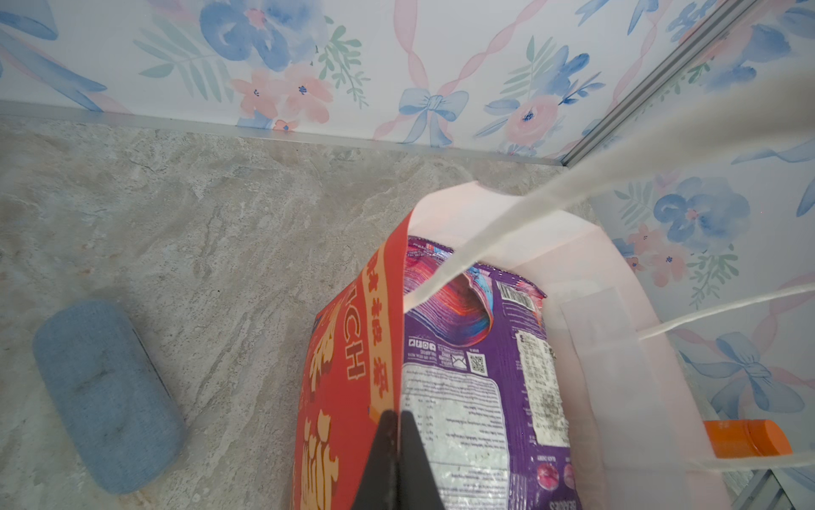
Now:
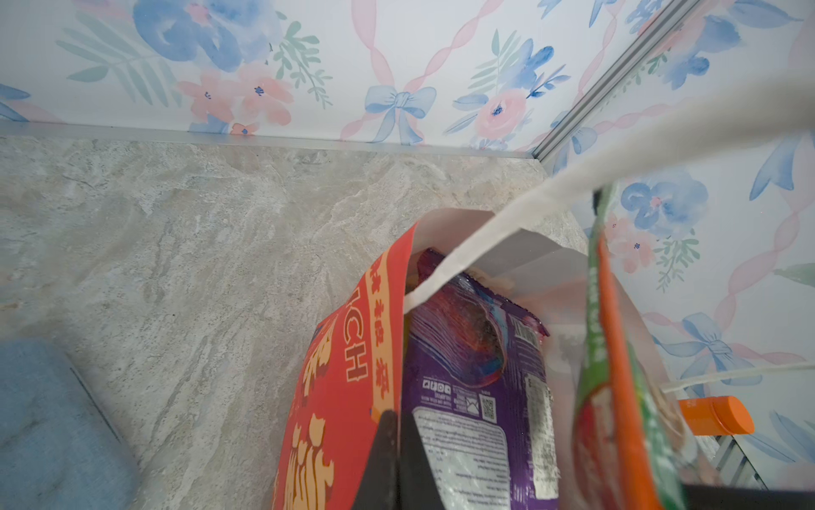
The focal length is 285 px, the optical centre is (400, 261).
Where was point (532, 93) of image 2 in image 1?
[565, 100]
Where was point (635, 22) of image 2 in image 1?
[677, 30]
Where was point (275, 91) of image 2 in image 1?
[317, 90]
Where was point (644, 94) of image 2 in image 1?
[684, 103]
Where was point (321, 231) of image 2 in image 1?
[352, 224]
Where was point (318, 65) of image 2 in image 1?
[358, 67]
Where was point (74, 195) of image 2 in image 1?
[139, 178]
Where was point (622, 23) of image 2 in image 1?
[662, 31]
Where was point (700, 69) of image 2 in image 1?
[745, 79]
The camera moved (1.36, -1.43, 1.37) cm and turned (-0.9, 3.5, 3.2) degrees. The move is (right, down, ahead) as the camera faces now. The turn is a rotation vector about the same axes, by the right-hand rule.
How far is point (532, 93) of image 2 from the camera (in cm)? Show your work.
In image 1: (565, 100)
Lens distortion: small, but non-square pixels can throw off triangulation
Depth by eye ≈ 64.2 cm
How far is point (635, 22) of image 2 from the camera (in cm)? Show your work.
In image 1: (677, 30)
Lens distortion: small, but non-square pixels can throw off triangulation
Depth by eye ≈ 57.8 cm
